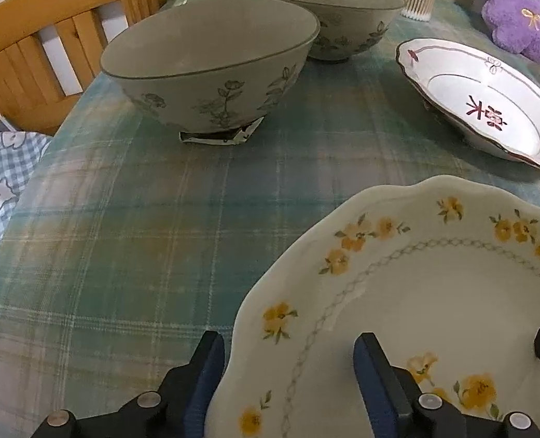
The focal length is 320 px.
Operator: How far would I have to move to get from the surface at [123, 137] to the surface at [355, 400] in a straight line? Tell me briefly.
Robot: About 22.0cm apart.
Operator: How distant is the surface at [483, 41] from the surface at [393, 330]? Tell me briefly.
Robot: Estimated: 47.2cm.
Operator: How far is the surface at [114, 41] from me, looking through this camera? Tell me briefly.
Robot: Roughly 16.0cm.
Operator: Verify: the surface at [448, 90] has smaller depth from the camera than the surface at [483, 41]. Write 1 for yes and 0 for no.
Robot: 1
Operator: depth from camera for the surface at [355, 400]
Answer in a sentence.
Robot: Its depth is about 10.6cm.
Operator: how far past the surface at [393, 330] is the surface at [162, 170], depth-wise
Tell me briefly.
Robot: About 6.9cm.
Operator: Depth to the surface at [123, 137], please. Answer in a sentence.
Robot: The camera is 21.2cm from the surface at [123, 137].
